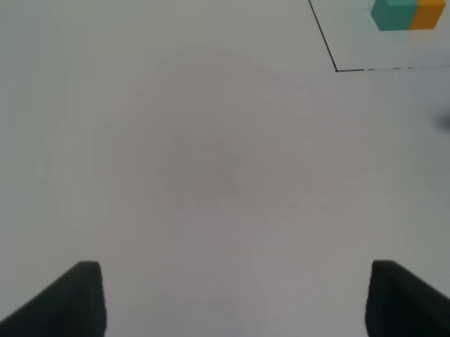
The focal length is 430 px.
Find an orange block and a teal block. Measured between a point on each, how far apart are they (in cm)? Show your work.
Orange block: pixel (429, 12), depth ≈ 54.1 cm
Teal block: pixel (391, 14), depth ≈ 53.9 cm
Difference in the image plane ≈ 4.9 cm
Depth difference = 54.1 - 53.9 = 0.2 cm
Distance = √(difference in the image plane² + depth difference²) = √(4.9² + 0.2²) = 4.9 cm
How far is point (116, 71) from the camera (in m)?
0.490
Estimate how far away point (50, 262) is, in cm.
35.1
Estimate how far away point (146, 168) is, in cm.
41.2
